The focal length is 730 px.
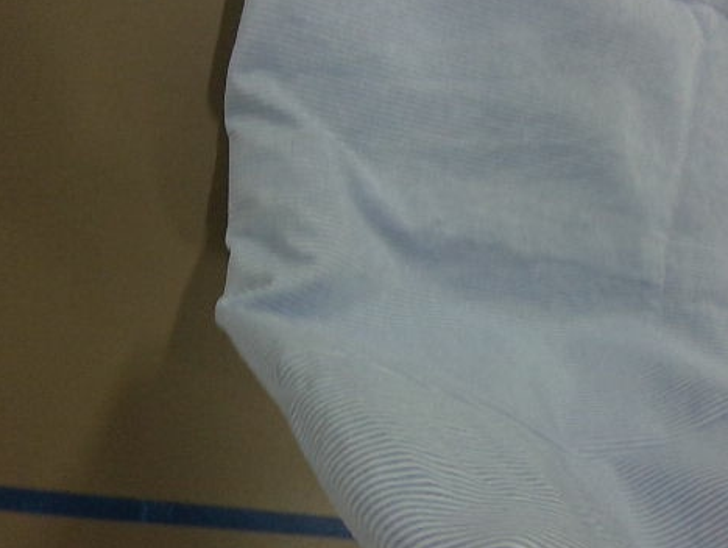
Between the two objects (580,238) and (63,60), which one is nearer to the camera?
(63,60)

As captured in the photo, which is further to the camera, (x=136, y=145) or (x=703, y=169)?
(x=703, y=169)

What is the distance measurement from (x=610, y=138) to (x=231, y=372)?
0.212 m

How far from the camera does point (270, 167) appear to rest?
0.305 metres

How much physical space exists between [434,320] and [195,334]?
0.104m

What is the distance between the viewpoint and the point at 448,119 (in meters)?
0.323

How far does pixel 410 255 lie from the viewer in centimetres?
32.2

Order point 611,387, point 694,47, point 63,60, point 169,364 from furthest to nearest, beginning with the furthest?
1. point 694,47
2. point 611,387
3. point 169,364
4. point 63,60

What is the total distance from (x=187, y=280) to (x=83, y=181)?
5.7 centimetres

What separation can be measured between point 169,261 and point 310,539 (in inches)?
5.65

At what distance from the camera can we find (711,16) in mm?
372

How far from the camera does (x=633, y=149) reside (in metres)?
0.356

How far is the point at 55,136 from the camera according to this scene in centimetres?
30.0

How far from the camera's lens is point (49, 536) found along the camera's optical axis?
31.0 cm

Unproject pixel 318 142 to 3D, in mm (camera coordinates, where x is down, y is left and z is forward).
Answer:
(-55, 19, 308)

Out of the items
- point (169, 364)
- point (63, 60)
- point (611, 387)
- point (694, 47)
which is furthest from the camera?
point (694, 47)

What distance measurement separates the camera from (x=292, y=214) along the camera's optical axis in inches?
11.99

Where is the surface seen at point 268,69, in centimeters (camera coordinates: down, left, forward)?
(-8.5, 3.9, 30.4)

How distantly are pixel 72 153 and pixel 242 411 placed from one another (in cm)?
12.9

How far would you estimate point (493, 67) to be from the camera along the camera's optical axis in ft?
1.078

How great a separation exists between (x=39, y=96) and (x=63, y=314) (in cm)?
8.8

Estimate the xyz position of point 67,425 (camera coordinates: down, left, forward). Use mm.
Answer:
(62, 122, 310)
